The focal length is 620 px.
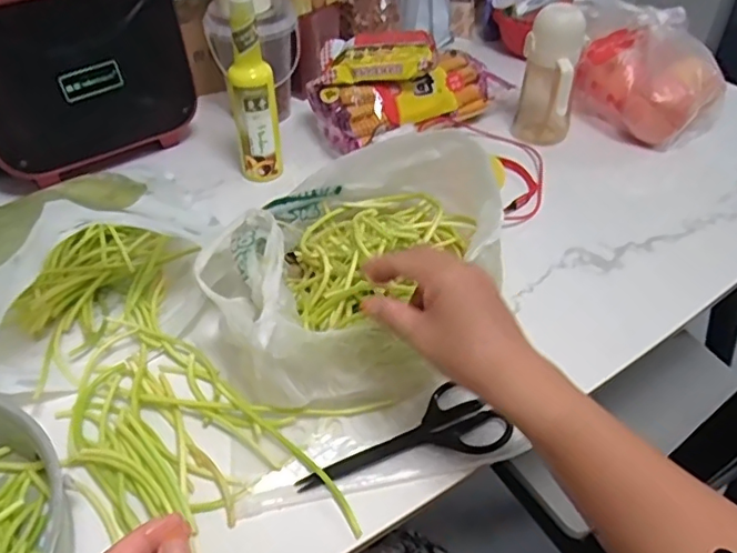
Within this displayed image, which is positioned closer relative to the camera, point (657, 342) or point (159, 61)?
point (657, 342)

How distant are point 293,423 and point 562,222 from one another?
0.528 meters

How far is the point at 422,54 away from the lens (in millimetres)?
799

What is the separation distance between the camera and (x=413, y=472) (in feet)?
1.571

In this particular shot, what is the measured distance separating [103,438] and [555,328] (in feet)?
1.454

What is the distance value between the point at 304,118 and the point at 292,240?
335 millimetres

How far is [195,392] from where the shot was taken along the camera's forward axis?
21.23 inches

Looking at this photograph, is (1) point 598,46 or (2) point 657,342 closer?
(2) point 657,342

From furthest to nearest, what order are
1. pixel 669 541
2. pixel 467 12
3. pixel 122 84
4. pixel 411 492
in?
1. pixel 467 12
2. pixel 122 84
3. pixel 411 492
4. pixel 669 541

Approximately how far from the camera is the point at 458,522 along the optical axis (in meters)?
1.147

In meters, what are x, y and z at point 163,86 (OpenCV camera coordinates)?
(-0.262, -0.243, 0.794)

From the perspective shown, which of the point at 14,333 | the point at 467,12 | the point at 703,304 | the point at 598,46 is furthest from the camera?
the point at 467,12

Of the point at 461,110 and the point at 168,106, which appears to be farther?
the point at 461,110

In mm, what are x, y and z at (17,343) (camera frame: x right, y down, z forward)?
(-325, 62, 574)

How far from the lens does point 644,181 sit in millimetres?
826

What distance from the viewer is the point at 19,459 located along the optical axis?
49.0 centimetres

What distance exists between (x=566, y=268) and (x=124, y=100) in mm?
568

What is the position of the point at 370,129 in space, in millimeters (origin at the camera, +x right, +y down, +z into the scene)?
(2, -192, 811)

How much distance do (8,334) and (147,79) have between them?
370mm

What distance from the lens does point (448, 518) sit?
45.37 inches

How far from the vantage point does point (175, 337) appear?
57.3cm

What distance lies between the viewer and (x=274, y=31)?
823 millimetres

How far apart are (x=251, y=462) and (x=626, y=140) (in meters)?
0.663
